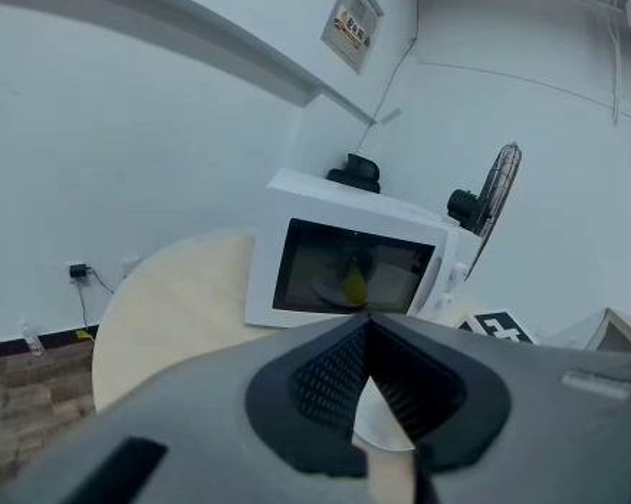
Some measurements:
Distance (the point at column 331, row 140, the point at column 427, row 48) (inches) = 48.0
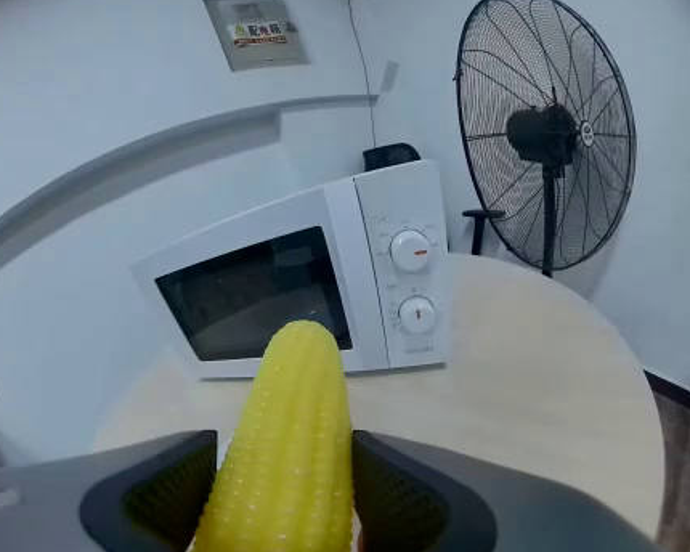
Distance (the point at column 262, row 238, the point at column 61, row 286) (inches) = 48.7
